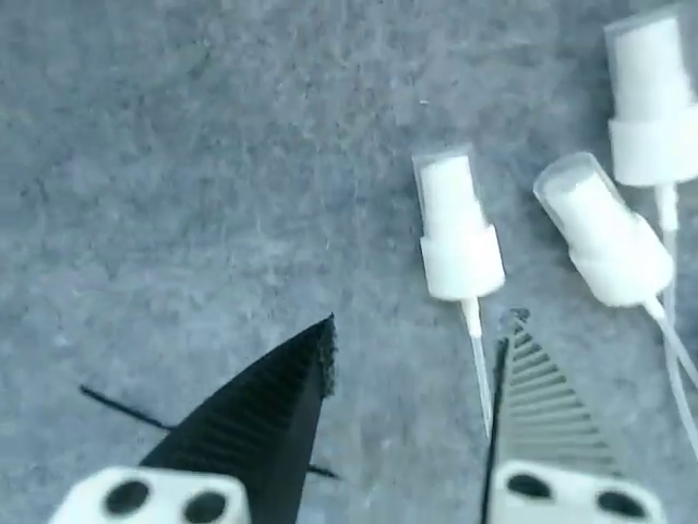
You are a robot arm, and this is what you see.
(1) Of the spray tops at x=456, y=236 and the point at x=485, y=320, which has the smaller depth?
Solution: The spray tops at x=456, y=236.
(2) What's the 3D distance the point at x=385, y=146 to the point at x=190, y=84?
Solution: 6.3 centimetres.
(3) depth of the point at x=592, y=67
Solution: 14.0 centimetres.
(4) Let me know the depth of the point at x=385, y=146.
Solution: 15.2 centimetres.
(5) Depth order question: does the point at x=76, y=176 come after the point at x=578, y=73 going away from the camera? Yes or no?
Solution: Yes.
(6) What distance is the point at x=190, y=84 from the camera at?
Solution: 15.2 centimetres.
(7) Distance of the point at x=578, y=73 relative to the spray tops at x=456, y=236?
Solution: 5.7 centimetres.
